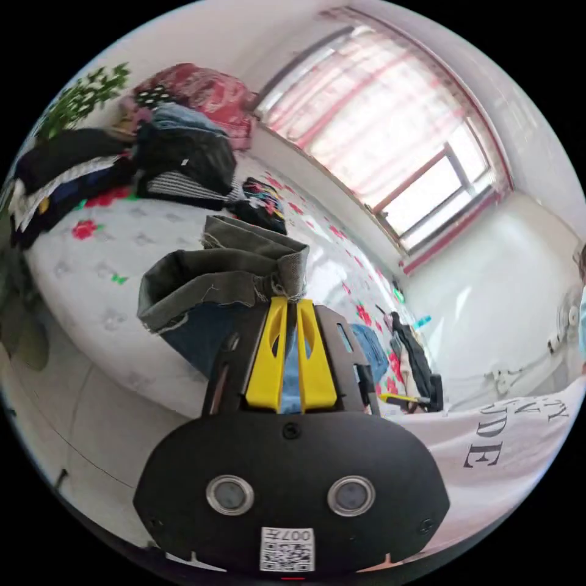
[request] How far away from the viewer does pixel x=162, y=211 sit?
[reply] roughly 18.2 inches
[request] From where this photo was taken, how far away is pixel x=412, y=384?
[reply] roughly 34.2 inches
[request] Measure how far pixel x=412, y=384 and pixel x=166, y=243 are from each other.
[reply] roughly 56.1 inches
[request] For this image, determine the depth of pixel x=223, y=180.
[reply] roughly 22.0 inches
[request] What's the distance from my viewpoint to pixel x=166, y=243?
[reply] roughly 16.6 inches
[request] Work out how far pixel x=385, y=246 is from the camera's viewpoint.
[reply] roughly 89.9 inches
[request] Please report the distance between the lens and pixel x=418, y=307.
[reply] roughly 84.7 inches
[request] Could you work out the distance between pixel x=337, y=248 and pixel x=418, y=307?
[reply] roughly 67.2 inches
